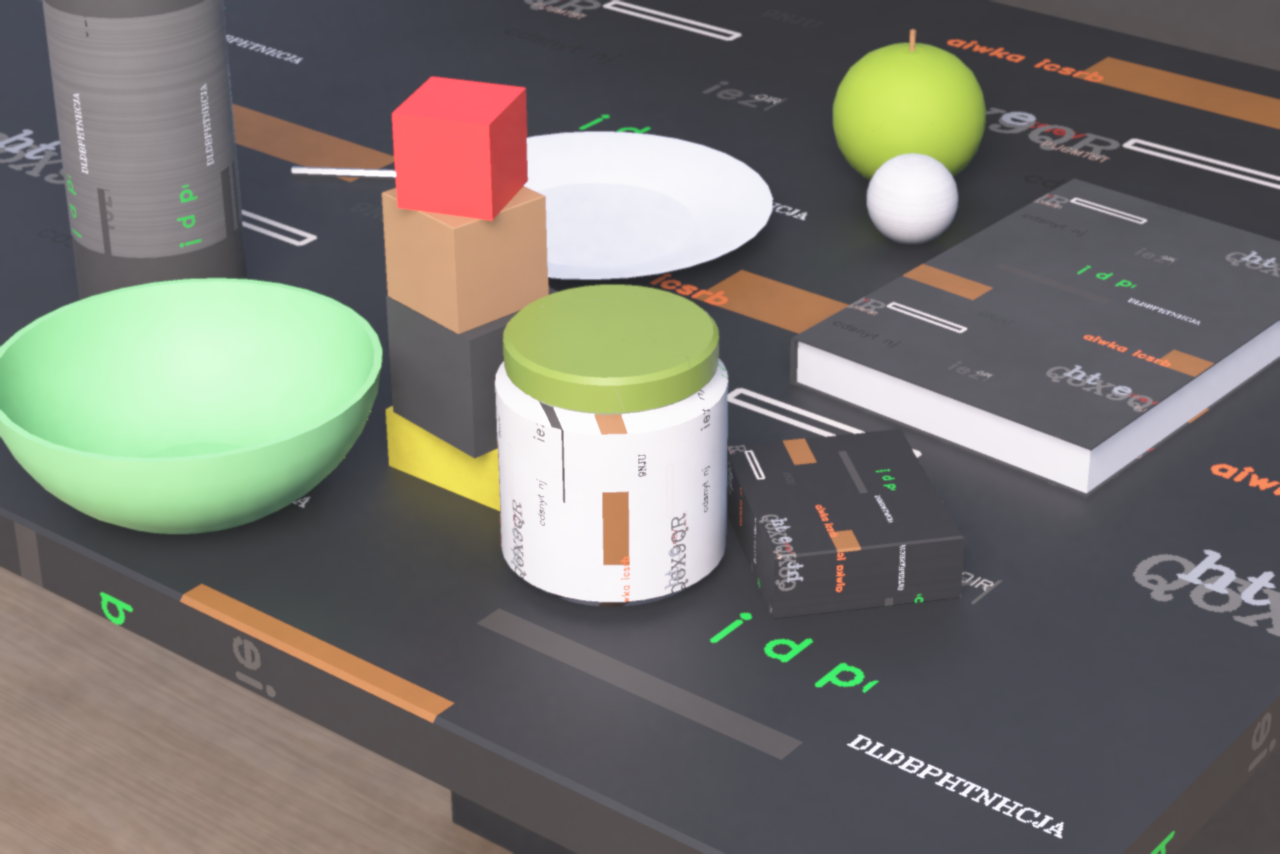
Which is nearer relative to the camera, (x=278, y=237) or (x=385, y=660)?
(x=385, y=660)

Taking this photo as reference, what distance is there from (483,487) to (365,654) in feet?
0.367

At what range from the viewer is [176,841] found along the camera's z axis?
224.7cm

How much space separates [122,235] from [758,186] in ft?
1.022

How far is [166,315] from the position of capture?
109.3cm

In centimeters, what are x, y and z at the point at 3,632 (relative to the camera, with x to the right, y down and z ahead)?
(-61.2, 19.8, 253.2)

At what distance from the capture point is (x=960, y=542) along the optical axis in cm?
96.6

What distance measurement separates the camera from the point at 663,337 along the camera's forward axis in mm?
955

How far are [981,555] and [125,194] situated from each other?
40.4cm

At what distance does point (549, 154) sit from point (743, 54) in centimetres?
19.7

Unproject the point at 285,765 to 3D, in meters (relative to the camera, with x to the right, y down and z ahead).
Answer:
(-0.315, 0.301, 2.341)

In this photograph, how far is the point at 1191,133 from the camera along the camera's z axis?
4.479 feet

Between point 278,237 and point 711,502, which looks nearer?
point 711,502

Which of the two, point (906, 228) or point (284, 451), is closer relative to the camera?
point (284, 451)

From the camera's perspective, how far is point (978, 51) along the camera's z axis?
1.470 m

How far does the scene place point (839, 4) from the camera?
1538 millimetres

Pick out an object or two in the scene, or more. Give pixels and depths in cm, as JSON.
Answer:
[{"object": "block", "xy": [460, 148], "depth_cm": 97.3}, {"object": "bowl", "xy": [188, 400], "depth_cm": 109.1}]

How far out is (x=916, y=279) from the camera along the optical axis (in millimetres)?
1164
